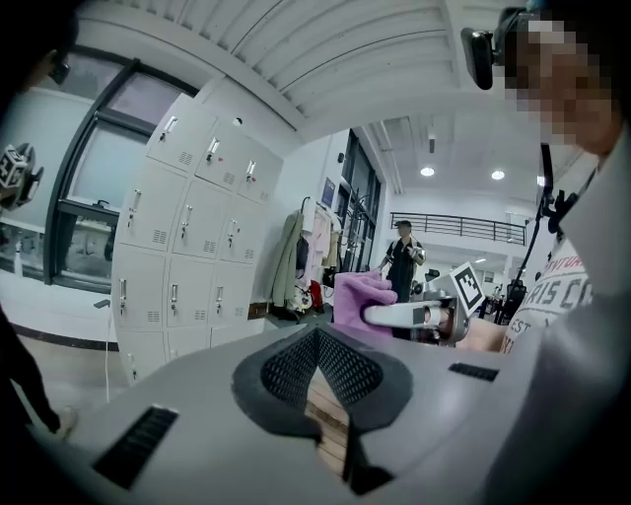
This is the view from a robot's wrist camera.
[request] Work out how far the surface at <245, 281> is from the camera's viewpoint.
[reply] 1049 mm
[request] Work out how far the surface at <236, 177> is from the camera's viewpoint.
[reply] 869 mm
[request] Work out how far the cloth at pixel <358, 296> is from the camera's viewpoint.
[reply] 161 mm
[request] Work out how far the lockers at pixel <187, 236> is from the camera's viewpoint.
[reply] 695 mm
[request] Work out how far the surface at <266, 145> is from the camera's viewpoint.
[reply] 1447 mm
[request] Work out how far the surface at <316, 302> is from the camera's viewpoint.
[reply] 2036 mm
